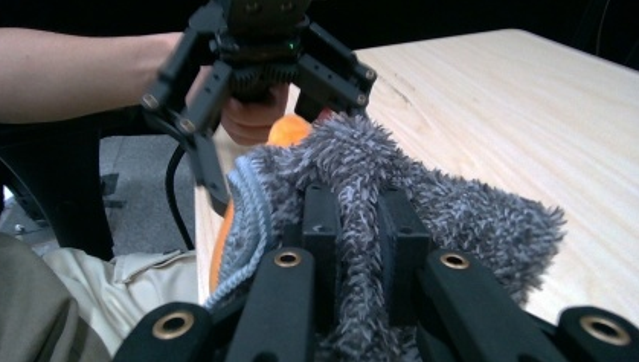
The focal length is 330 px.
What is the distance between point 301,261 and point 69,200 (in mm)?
470

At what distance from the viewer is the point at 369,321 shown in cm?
7.5

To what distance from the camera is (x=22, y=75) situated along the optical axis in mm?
276

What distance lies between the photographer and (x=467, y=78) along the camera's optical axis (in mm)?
470

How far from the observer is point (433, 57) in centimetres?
53.6

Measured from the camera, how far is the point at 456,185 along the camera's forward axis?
9.9cm

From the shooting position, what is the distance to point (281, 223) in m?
0.088

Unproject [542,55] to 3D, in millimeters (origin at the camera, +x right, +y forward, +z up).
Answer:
(354, 525, 199)

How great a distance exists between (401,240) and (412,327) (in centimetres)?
2.8

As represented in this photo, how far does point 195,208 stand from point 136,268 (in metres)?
0.125

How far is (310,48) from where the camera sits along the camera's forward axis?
219 mm

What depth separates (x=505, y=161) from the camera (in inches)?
12.55

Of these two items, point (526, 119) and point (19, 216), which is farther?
point (19, 216)

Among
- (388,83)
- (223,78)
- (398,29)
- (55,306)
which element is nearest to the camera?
(223,78)

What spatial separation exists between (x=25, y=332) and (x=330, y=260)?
0.286 m

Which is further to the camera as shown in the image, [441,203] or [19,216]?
[19,216]

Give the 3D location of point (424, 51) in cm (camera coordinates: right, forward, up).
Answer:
(17.7, 55.8, 21.8)

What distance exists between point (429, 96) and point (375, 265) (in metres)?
0.395

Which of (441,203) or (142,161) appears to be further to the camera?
(142,161)

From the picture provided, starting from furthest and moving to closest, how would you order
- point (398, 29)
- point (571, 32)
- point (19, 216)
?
point (571, 32) → point (19, 216) → point (398, 29)

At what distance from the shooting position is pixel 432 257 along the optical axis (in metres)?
0.070

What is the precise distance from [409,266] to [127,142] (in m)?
1.834

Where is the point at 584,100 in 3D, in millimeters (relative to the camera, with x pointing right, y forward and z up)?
(329, 409, 100)
